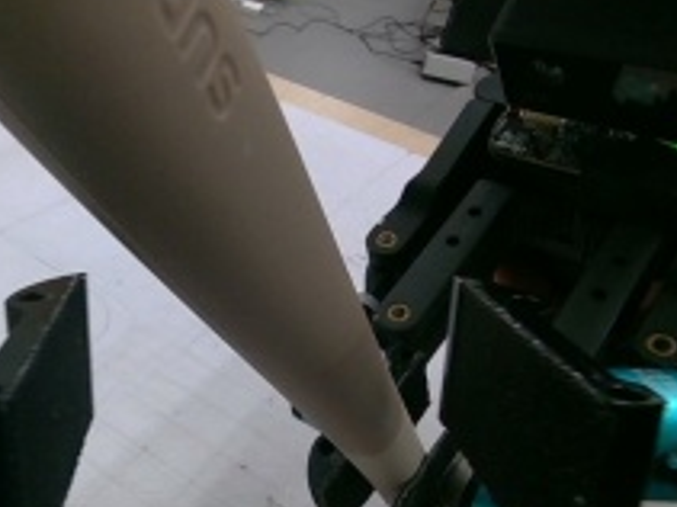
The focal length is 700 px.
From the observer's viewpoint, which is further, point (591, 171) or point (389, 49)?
point (389, 49)

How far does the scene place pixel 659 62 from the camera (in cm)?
15.0

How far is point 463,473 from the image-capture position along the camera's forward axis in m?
0.14

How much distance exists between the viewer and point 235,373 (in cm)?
32.0

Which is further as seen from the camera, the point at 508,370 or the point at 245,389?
the point at 245,389

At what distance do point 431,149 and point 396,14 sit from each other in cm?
344.8

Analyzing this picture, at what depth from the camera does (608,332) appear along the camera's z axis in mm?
159

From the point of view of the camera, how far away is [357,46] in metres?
3.22

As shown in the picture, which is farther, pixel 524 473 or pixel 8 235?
pixel 8 235

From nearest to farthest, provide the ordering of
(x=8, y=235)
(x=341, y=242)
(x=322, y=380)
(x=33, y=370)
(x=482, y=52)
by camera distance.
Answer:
(x=33, y=370)
(x=322, y=380)
(x=8, y=235)
(x=341, y=242)
(x=482, y=52)

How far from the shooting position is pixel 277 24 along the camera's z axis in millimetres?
3263

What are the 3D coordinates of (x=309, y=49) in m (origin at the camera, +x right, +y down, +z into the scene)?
(-0.137, -0.860, 3.033)

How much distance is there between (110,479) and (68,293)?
18.6 centimetres

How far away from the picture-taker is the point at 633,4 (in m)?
0.15

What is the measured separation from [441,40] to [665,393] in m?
3.26

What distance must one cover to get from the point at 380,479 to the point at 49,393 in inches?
3.24

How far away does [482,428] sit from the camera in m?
0.10

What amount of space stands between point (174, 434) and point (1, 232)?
168mm

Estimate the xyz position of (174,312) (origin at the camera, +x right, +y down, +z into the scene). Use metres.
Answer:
(-0.083, 0.030, 0.345)

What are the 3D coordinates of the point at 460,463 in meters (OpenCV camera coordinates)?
(0.024, 0.043, 0.145)

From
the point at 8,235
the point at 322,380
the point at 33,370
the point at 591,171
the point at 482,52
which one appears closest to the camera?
the point at 33,370

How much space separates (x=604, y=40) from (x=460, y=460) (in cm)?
8.8

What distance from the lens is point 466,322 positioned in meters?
0.10
